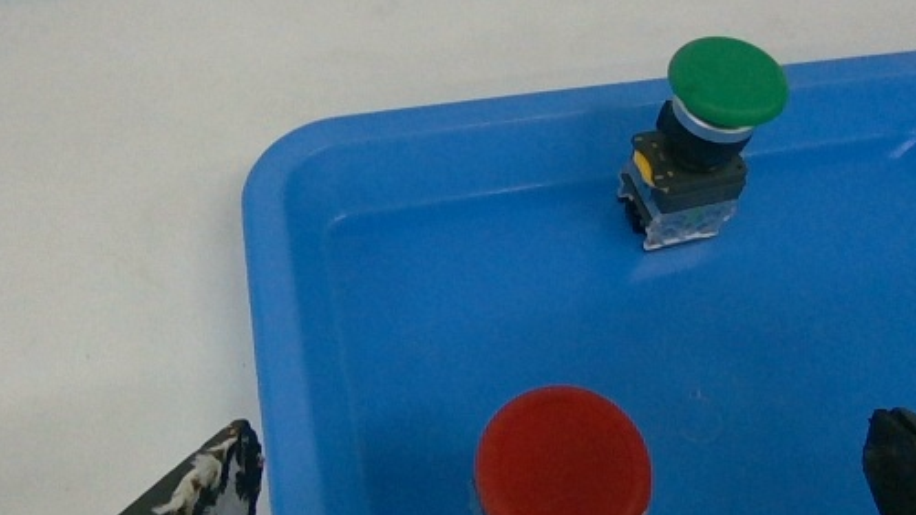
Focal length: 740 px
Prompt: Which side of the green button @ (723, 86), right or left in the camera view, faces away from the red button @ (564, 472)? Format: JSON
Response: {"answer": "right"}

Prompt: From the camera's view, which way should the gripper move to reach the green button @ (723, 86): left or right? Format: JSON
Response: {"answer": "right"}

